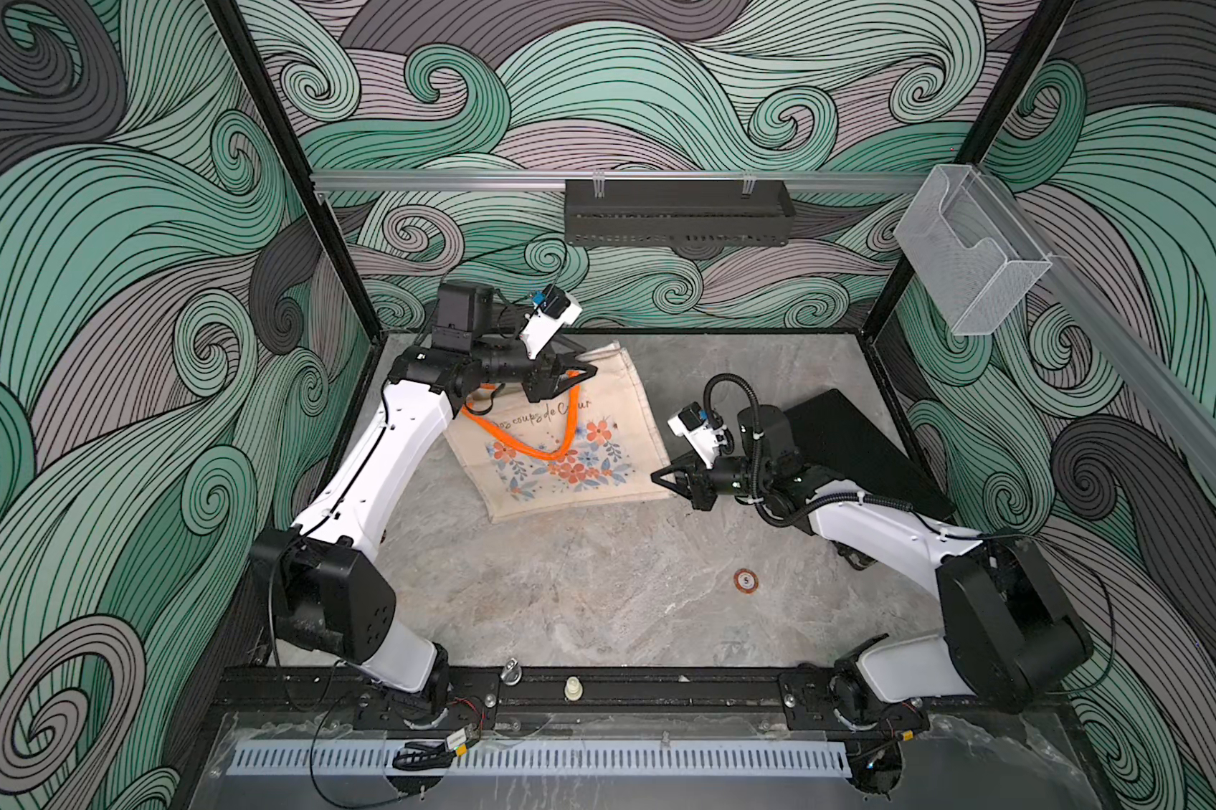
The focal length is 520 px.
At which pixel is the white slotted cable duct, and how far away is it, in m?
(454, 758), 0.708 m
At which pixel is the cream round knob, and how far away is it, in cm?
(574, 690), 72.6 cm
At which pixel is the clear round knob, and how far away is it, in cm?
(513, 674), 75.1 cm
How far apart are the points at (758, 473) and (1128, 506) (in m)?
0.478
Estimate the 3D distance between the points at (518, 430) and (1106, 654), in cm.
87.0
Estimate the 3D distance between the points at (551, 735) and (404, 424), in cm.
51.5
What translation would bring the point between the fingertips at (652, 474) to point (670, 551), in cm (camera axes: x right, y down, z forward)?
3.8, 14.6, 7.1
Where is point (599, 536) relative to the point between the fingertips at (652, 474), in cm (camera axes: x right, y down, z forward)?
-8.4, 12.7, 9.2
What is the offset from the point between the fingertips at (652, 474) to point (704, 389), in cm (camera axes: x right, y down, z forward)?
5.9, -13.9, -11.9
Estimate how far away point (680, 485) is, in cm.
80.3
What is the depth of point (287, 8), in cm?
77.6
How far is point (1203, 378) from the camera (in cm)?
58.9
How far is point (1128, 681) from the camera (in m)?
0.673
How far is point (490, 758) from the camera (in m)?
0.711
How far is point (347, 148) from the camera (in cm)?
94.0
